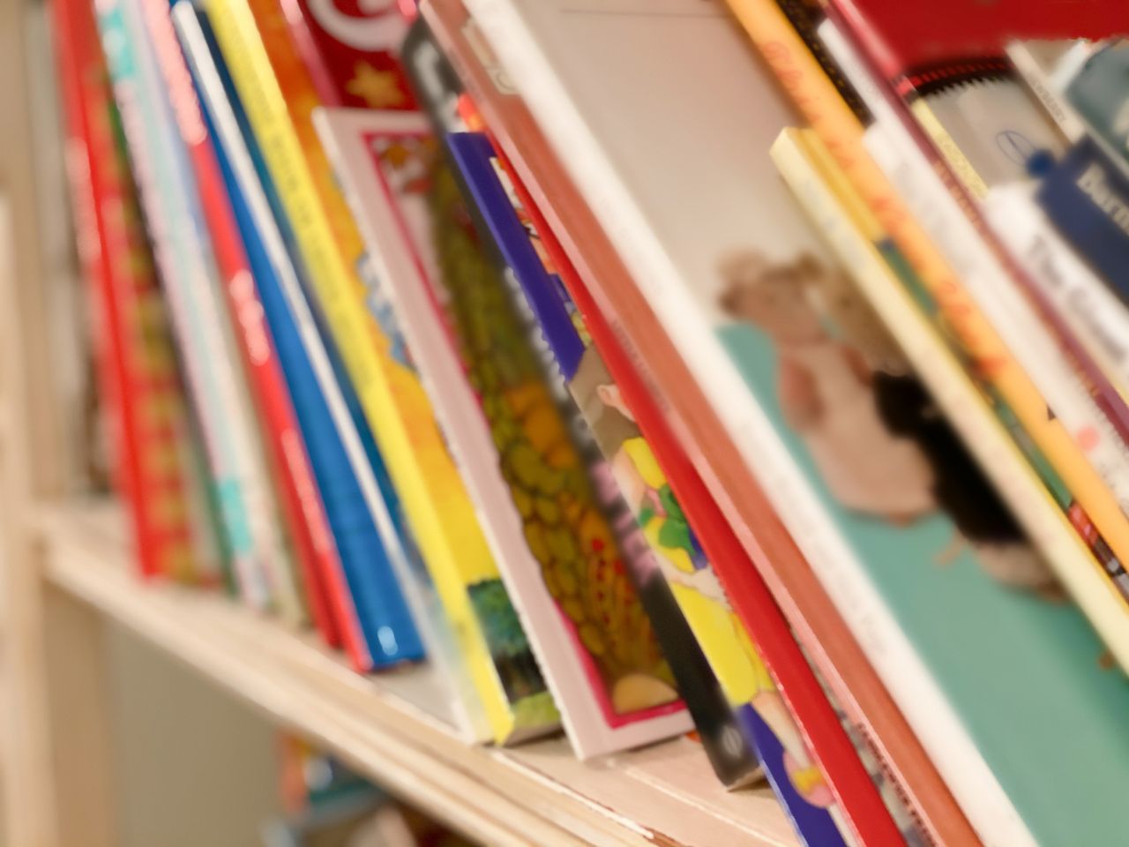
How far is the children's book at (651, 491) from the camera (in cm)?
32.0
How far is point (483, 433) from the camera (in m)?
0.388
